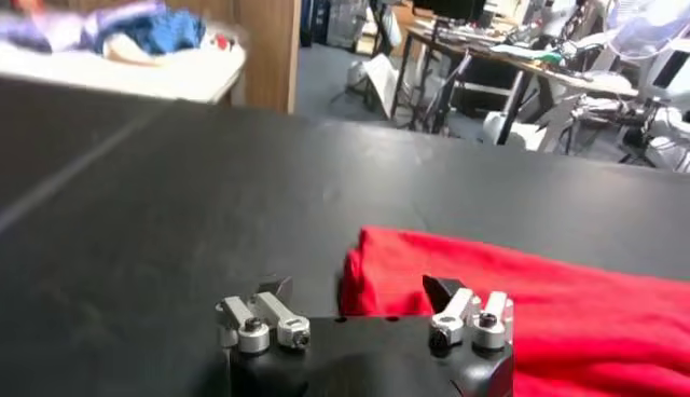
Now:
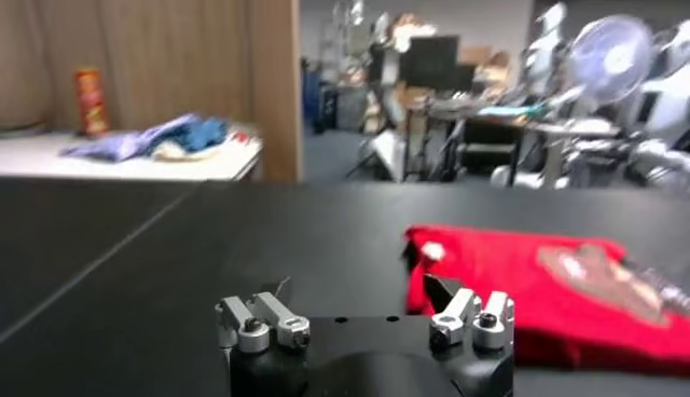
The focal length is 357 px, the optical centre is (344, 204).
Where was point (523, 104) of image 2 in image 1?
[535, 45]
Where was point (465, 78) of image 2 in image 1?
[477, 5]
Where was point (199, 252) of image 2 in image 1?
[159, 218]
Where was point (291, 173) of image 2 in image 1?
[279, 95]
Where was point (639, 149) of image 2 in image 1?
[656, 117]
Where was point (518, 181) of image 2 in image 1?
[511, 133]
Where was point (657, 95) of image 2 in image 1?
[686, 57]
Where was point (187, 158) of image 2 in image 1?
[150, 61]
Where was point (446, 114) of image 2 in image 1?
[453, 45]
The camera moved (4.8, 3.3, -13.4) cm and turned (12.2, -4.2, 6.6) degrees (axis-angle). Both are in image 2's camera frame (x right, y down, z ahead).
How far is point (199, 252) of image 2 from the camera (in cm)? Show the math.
In image 1: (159, 218)
Lens distortion: small
With the camera's turn undone = (159, 218) rotated by (-12.2, 4.2, -6.6) degrees = (192, 314)
Shift in y = 314 − 252 = 62 px
Pixels from centre = 314 − 204 = 110 px
Depth = (focal length × move down − pixels from centre × move ahead) / shift = (357 × 3.3 − 110 × (-13.4)) / 62 = (1178.1 − (-1474)) / 62 = 2652.1 / 62 = 42.8 cm
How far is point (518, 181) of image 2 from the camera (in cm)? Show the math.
In image 1: (511, 133)
Lens distortion: small
With the camera's turn undone = (511, 133) rotated by (-12.2, 4.2, -6.6) degrees = (534, 188)
Shift in x = 534 − 518 = 16 px
Pixels from centre = 534 − 344 = 190 px
Depth = (focal length × move right − pixels from centre × move ahead) / shift = (357 × 4.8 − 190 × (-13.4)) / 16 = (1713.6 − (-2546)) / 16 = 4259.6 / 16 = 266.2 cm
